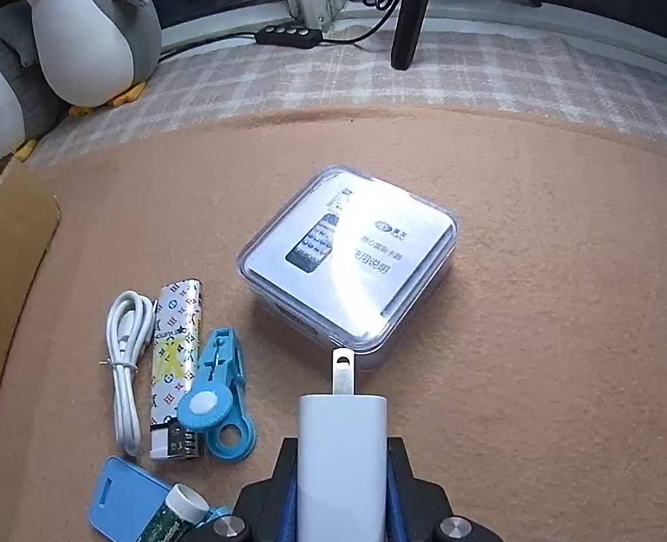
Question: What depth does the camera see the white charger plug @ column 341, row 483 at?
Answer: 9 centimetres

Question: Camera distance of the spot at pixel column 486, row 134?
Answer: 22 centimetres

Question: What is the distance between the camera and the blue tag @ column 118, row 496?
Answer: 13 centimetres

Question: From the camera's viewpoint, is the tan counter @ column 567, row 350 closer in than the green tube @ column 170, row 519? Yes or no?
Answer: no

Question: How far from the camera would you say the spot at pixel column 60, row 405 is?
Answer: 17 centimetres

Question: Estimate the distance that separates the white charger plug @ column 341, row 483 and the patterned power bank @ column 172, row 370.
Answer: 10 centimetres

